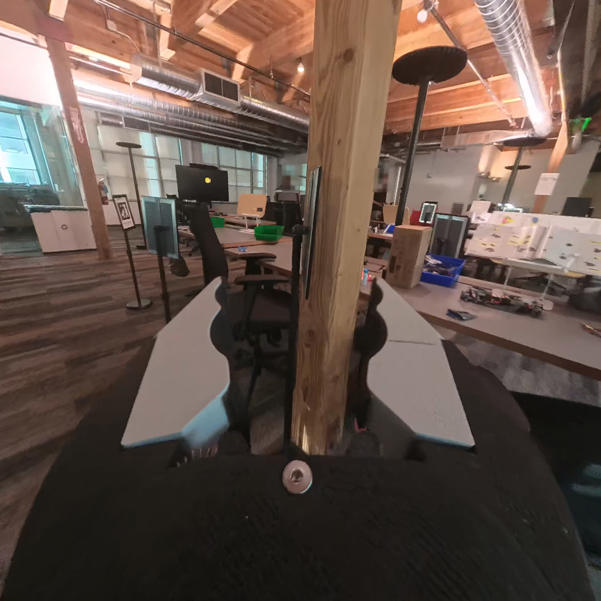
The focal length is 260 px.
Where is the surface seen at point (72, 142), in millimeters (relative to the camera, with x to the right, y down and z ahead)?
(-3312, -2293, 3714)

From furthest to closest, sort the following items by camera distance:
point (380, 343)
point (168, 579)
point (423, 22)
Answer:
point (423, 22) → point (380, 343) → point (168, 579)

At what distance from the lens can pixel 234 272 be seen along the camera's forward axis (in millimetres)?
4095

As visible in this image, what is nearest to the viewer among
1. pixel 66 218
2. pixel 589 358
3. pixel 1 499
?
pixel 589 358

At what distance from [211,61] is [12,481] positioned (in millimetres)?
6209

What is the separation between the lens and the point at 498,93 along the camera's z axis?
15.068 ft

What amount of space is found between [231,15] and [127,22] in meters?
1.547

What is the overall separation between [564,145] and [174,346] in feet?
24.350

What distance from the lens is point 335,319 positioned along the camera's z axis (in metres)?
0.934

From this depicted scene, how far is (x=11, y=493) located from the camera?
3.333ft

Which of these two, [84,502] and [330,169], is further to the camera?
[330,169]

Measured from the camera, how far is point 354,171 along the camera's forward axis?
760 millimetres

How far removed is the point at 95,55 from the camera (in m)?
3.661

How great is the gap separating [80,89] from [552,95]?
26.505 feet

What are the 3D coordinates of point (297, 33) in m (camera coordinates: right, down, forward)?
(-0.044, -3.735, 3.577)

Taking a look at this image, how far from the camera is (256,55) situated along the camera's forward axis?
4.178m

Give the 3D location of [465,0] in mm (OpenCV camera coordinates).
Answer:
(1907, -3464, 2958)

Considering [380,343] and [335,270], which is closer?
[380,343]

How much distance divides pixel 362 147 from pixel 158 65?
460.9cm

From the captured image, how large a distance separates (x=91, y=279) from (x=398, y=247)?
393.2 centimetres

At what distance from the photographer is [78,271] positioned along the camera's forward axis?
3737 millimetres

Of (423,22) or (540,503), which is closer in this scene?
(540,503)

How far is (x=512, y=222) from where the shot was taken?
125.2 centimetres
